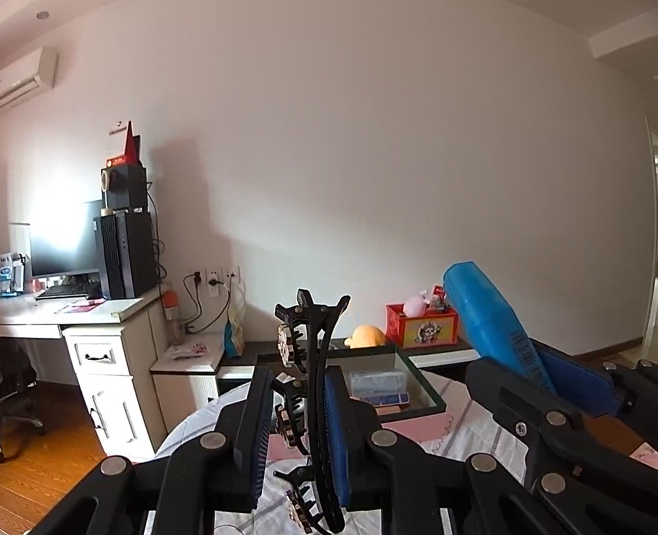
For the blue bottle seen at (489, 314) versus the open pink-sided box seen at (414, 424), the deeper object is the open pink-sided box.
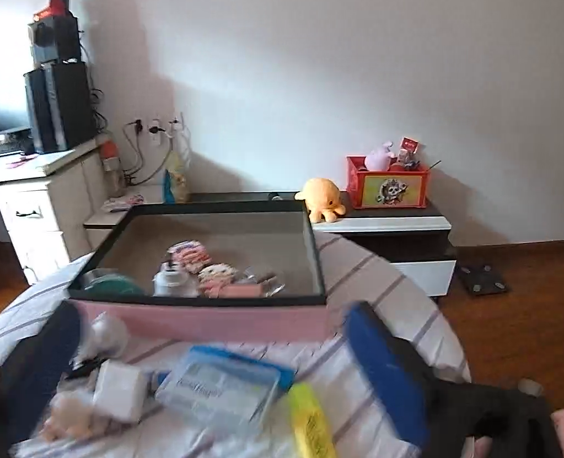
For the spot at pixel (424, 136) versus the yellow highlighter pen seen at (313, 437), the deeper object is the spot at pixel (424, 136).
